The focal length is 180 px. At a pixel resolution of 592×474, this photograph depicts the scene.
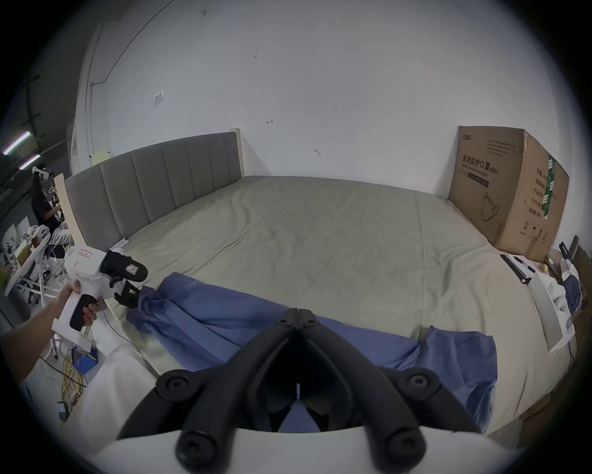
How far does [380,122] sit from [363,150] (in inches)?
8.16

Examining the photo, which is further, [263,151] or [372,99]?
[263,151]

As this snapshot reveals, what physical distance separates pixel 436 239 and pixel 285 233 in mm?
490

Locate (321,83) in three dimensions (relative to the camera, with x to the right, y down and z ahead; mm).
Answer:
(157, -940, 794)

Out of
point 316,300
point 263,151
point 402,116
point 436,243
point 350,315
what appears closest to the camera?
point 350,315

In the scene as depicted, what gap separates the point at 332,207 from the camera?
66.6 cm

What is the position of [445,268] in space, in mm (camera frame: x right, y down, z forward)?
(382, 80, 338)

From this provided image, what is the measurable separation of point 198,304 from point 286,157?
1106 millimetres

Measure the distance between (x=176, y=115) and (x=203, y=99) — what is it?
0.434 metres

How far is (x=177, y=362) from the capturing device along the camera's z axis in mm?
182

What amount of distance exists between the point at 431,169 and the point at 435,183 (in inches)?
3.76

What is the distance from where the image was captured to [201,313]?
25.2cm

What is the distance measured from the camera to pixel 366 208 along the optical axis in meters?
0.656

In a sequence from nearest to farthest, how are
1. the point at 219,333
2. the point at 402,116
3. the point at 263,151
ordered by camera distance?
the point at 219,333
the point at 402,116
the point at 263,151

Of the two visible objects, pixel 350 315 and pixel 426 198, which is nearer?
pixel 350 315

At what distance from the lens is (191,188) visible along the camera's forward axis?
839 millimetres

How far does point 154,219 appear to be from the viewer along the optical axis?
2.146 ft

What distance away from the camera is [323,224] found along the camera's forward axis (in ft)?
1.804

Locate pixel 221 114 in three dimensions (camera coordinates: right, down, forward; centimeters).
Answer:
(-58.6, -97.2, 109.0)

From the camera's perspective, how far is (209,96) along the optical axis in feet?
3.358

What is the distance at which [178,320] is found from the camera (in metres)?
0.220

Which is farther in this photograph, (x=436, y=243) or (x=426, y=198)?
(x=426, y=198)

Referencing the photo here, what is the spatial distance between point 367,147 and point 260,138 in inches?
29.04
